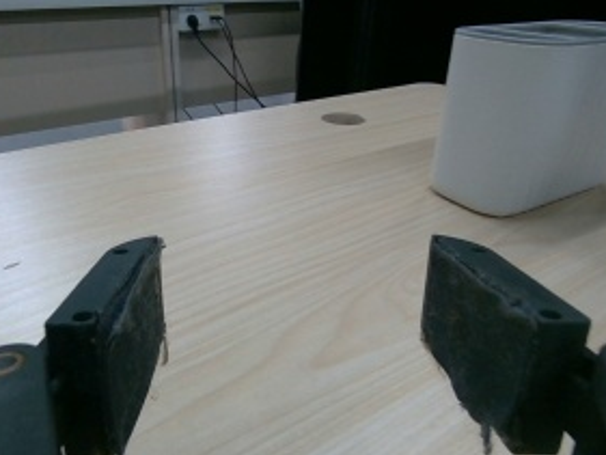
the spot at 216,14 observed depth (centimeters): 159.7
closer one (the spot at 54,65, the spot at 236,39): spot at 54,65
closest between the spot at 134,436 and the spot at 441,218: spot at 134,436
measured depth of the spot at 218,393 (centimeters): 18.2
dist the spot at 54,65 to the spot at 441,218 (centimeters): 139.8
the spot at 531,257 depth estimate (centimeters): 29.0
